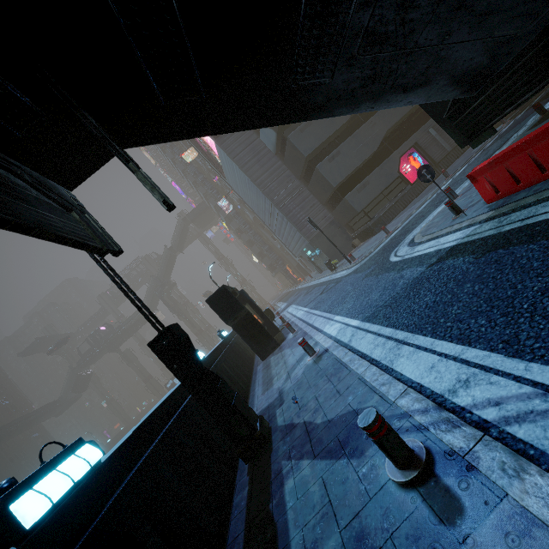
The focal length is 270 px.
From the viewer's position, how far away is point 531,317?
3.02 metres

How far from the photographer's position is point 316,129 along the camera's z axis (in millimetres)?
19859

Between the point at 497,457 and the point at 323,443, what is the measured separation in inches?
93.6

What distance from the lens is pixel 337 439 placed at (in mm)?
3832

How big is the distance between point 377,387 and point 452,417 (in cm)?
142

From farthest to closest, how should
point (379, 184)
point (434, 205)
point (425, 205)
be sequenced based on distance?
1. point (379, 184)
2. point (425, 205)
3. point (434, 205)

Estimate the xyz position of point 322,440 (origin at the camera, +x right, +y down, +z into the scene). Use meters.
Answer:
(0.71, 2.48, 4.09)

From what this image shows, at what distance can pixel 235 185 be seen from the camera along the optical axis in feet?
99.8

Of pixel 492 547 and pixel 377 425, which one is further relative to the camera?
pixel 377 425

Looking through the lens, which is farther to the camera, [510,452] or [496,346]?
[496,346]

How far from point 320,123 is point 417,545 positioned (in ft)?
72.9

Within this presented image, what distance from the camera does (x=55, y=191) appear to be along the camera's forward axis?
4.38 metres

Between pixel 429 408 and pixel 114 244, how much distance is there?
17.3 ft

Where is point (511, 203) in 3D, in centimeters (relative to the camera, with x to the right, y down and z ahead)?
(514, -153, 595)

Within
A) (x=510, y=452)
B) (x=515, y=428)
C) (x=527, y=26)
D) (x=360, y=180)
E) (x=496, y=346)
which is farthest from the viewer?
(x=360, y=180)

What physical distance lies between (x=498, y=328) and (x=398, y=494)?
219 cm

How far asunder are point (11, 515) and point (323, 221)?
2299 cm

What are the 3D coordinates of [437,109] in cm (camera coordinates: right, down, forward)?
(312, -316, 525)

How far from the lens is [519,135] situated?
10898mm

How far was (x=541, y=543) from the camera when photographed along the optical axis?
1.60 meters

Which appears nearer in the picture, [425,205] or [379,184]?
[425,205]

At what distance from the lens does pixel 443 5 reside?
2.90 m

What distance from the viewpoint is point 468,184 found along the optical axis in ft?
34.2
